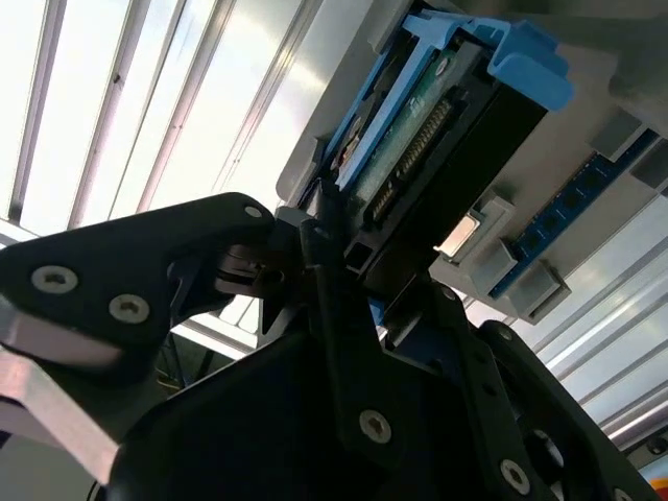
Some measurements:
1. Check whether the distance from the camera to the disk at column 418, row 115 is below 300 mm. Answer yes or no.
Yes.
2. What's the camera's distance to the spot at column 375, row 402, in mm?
69 mm.
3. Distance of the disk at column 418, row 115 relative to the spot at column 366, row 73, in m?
0.130 m.
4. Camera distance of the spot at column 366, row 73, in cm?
23.1 cm.
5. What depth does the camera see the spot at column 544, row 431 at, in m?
0.095 m.
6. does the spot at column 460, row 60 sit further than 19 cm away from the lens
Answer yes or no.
No.
